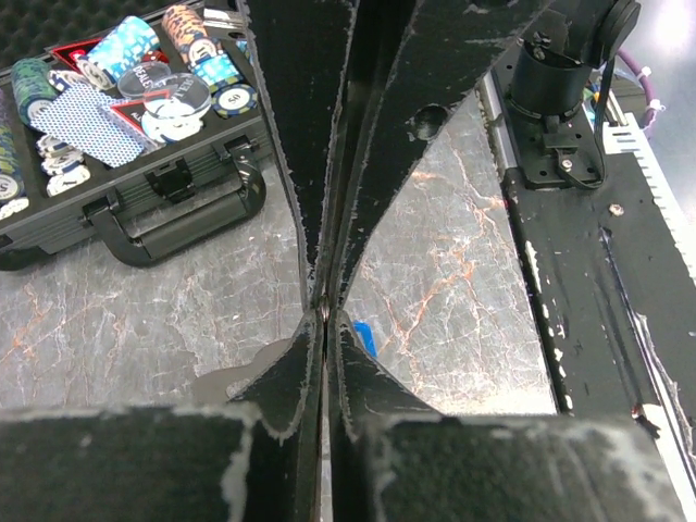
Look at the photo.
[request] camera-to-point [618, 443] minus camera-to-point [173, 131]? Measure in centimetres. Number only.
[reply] -36.1
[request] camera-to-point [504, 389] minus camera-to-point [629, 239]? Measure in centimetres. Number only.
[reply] -5.0
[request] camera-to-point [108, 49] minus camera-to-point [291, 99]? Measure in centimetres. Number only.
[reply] 32.8
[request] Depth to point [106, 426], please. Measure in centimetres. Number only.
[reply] 3.3
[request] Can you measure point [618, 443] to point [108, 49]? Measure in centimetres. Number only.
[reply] 50.4
